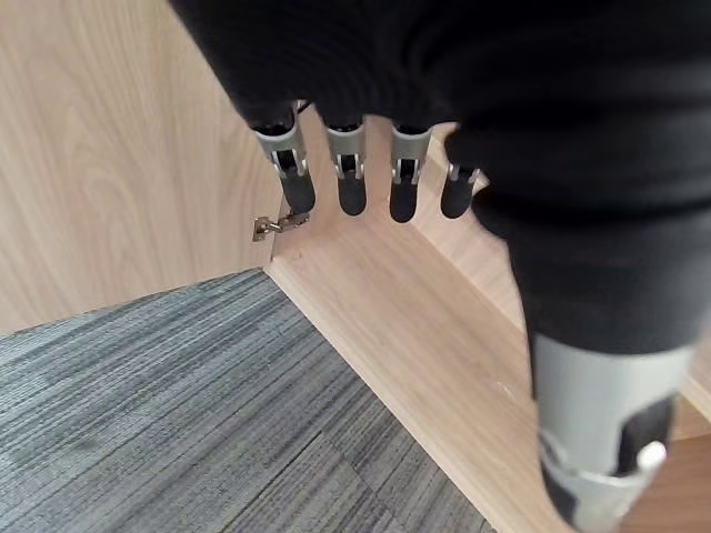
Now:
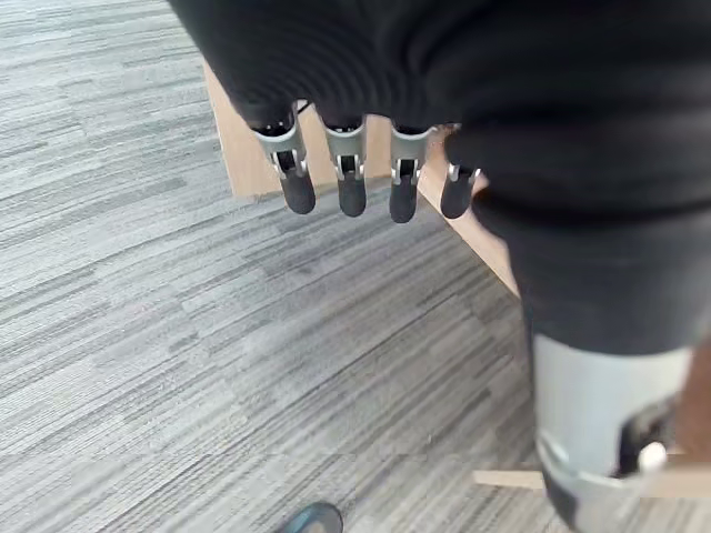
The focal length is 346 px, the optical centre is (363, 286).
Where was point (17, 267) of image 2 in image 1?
out of view
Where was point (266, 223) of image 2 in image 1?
[23, 372]
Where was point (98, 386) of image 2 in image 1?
out of view
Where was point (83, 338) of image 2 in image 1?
out of view
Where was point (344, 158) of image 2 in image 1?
on the gripper
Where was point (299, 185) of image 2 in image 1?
on the gripper
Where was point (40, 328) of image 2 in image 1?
out of view
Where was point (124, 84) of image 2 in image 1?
out of view
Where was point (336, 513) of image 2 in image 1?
out of view
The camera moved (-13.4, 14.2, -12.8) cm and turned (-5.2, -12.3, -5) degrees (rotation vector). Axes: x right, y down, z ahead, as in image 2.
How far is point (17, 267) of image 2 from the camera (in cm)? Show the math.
Match in image 1: out of view, so can't triangulate
Depth ≈ 49.8 cm
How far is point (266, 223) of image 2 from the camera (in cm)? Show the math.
Match in image 1: (23, 372)
Lens distortion: small
Corrected for the turn = (23, 372) rotated by (5.2, 12.3, 5) degrees = (145, 307)
Shift in x = 145 - 266 = -121 px
Pixels from centre = 145 - 363 = -218 px
Depth = (focal length · move right - pixels from centre · move ahead) / shift = (346 · (-13.4) - (-218) · (-12.8)) / (-121) = (-4636.4 - 2790.4) / (-121) = -7426.8 / (-121) = 61.4 cm
